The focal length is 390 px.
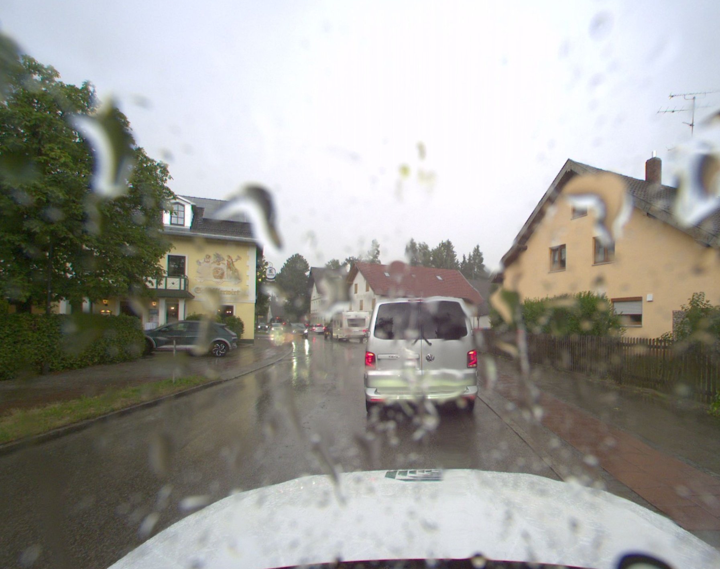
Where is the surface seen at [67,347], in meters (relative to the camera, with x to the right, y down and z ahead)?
(-8.14, 1.83, 12.16)

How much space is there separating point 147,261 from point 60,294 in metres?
2.42

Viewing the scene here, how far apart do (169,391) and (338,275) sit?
6717 cm

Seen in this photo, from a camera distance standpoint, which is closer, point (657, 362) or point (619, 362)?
point (657, 362)

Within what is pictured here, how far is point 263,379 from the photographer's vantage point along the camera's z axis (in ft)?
37.5

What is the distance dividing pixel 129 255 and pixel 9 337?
3753 mm

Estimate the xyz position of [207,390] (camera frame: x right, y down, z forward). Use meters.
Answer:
(-3.76, 2.66, 10.22)

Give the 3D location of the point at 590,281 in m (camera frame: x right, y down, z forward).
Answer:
(9.96, -0.13, 15.66)

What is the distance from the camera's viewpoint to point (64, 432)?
20.1 ft

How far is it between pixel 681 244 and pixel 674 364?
28.0 feet

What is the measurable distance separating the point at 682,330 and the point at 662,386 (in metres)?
4.78

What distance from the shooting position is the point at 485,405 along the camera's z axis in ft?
18.1

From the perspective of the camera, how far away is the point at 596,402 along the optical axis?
626 cm

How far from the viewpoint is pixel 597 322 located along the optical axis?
9.02m

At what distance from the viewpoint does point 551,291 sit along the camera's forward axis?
58.4 ft

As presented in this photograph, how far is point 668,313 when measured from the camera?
12.3 meters

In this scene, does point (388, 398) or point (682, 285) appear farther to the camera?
point (682, 285)

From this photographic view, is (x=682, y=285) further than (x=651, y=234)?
No

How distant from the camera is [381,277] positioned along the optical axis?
49159mm

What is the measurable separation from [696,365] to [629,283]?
969 cm

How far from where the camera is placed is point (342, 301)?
58726mm

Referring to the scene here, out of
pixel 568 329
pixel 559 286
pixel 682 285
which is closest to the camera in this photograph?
pixel 568 329

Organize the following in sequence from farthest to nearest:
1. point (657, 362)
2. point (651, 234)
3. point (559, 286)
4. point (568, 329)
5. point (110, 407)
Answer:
point (559, 286)
point (651, 234)
point (568, 329)
point (110, 407)
point (657, 362)
